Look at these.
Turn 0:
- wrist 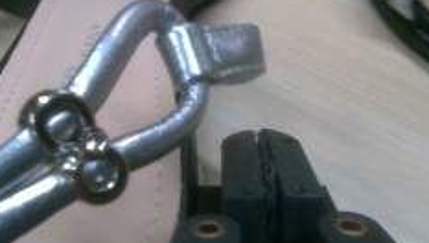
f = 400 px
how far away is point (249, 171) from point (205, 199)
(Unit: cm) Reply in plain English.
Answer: Close to 1.1 cm.
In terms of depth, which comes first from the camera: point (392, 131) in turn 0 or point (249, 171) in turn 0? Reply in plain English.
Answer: I'd say point (249, 171) in turn 0.
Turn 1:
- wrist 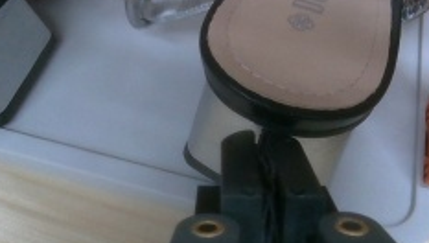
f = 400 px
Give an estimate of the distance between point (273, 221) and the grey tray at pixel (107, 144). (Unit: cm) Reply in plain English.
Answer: My estimate is 9.1 cm.
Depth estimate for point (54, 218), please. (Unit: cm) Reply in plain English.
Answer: About 15.1 cm.
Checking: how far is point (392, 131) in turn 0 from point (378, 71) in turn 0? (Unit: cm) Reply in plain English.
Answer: Best guess: 2.5 cm.
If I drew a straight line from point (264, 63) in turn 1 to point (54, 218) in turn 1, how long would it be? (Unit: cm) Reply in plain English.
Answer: Close to 10.7 cm.
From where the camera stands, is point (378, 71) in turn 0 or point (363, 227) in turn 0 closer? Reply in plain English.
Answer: I'd say point (363, 227) in turn 0.
